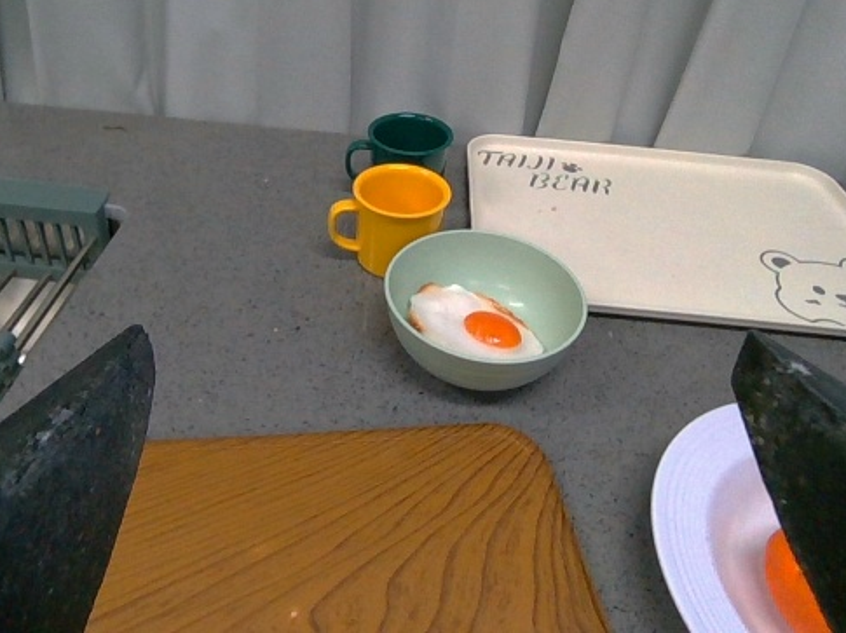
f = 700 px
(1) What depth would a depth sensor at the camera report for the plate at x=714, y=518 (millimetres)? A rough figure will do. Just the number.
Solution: 370
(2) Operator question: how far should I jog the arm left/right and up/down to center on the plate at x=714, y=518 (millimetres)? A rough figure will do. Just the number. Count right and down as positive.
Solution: +172, +254
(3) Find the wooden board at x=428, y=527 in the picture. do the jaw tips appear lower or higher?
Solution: higher
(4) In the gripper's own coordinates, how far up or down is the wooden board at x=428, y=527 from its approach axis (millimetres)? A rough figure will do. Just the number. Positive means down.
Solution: +256
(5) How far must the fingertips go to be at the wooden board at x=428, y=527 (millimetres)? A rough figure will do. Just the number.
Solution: 302
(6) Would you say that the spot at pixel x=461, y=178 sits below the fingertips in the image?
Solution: no
